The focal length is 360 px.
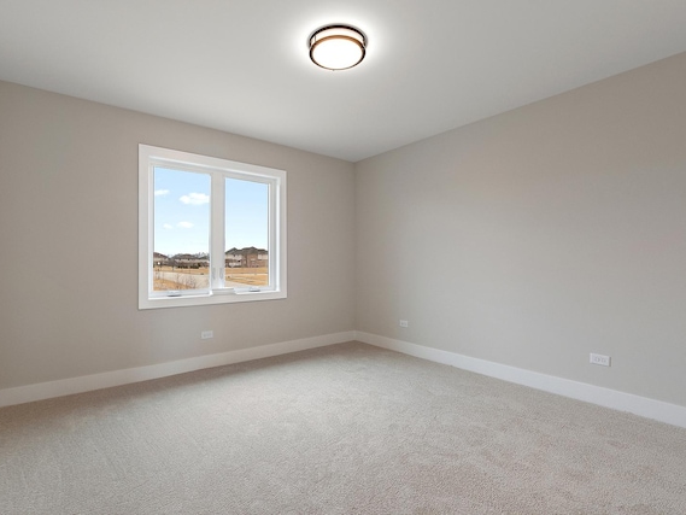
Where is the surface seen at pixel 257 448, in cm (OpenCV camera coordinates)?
(-56, 125, 235)

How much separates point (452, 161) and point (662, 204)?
2.00 metres

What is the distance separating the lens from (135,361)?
359 cm

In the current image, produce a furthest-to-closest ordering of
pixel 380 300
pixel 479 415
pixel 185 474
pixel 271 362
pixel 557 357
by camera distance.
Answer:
pixel 380 300
pixel 271 362
pixel 557 357
pixel 479 415
pixel 185 474

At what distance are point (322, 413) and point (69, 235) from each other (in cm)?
279

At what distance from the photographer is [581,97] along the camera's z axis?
10.8 ft

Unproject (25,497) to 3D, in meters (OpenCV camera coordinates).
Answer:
(-1.63, 1.23, 1.80)

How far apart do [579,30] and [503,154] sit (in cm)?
144

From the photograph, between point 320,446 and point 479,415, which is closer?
point 320,446

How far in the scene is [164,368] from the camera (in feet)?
12.3

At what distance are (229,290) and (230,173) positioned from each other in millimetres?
1446

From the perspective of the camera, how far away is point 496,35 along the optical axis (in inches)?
100

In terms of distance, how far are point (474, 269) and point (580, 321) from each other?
1.12m

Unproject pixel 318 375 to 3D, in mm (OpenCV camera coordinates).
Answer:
(-263, 1260, 3850)

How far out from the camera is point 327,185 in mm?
5307

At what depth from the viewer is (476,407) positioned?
3.09 meters

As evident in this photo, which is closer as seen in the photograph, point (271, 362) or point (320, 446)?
point (320, 446)

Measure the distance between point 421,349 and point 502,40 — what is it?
133 inches

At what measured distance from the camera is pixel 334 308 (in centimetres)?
537

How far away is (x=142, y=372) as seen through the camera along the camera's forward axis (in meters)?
3.61

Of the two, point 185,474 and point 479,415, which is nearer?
point 185,474

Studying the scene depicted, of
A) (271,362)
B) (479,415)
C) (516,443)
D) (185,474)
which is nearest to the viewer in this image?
(185,474)

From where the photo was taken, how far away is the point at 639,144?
9.86 ft
